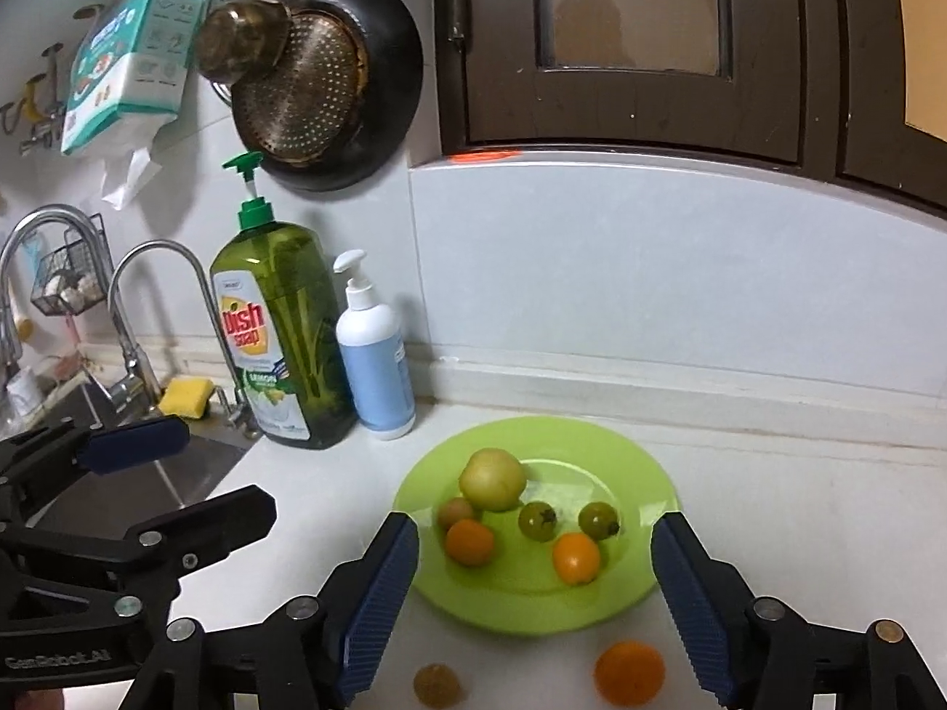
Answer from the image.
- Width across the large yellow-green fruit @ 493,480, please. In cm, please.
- ~4.6 cm.
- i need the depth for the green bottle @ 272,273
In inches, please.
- ~12.6 in.
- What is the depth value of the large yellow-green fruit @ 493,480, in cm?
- ~32.7 cm.
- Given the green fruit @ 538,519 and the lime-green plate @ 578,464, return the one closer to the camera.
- The green fruit.
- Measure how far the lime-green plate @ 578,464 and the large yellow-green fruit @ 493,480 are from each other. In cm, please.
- ~9.3 cm.
